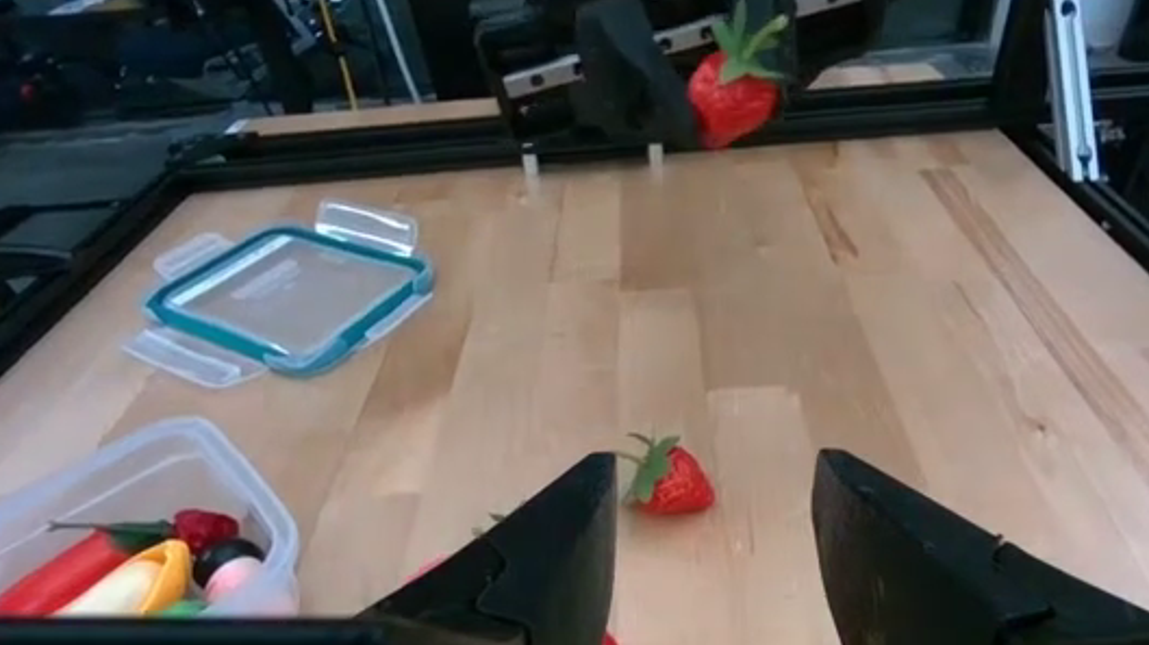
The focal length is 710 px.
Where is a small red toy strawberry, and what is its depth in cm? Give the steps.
Location: (672, 489)
Edge pixels: (666, 437), (666, 513)
Size in the image = 513 - 437 = 76 px
Physical size ≈ 3.4 cm
Depth = focal length · physical size / size in the image = 710 · 3.4 / 76 = 31.8 cm
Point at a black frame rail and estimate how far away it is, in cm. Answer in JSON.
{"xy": [242, 161], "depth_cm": 61.7}
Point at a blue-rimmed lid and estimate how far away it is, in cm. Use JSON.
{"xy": [300, 294], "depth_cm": 46.5}
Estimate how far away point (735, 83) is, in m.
0.253
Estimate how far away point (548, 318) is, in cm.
43.5
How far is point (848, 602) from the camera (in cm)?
8.9
